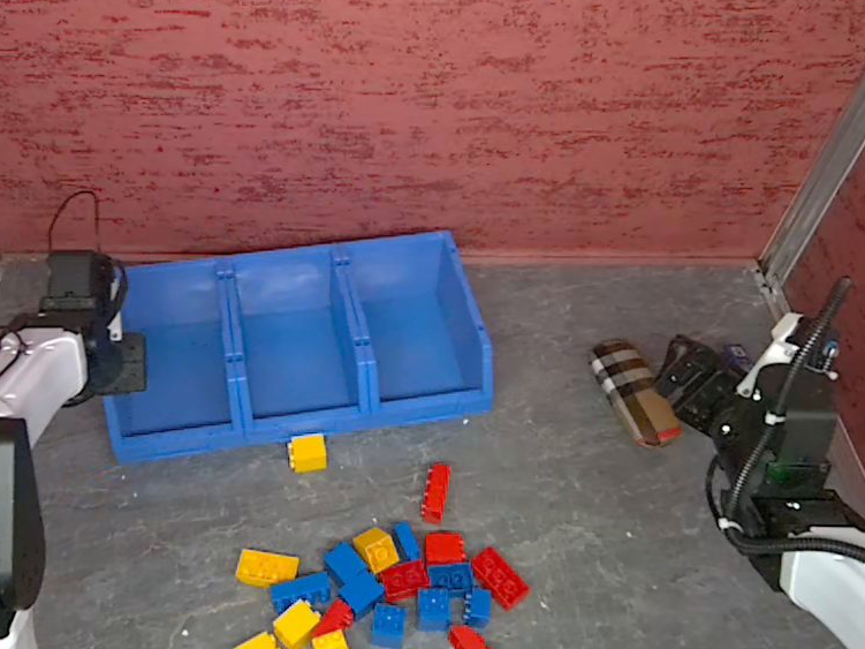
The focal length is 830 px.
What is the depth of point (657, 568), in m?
0.943
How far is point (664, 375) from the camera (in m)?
0.811
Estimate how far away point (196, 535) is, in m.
0.965
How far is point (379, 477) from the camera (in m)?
1.014
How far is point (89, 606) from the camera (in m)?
0.913
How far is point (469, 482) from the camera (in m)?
1.007
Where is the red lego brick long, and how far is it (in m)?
(491, 567), 0.921 m
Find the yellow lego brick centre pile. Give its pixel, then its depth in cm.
(376, 545), 92.1 cm
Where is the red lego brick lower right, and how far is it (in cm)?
(469, 646), 86.4 cm
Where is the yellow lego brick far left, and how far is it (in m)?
(263, 567), 0.925 m
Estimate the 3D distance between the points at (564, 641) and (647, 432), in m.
0.282
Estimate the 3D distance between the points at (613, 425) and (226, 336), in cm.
50.0
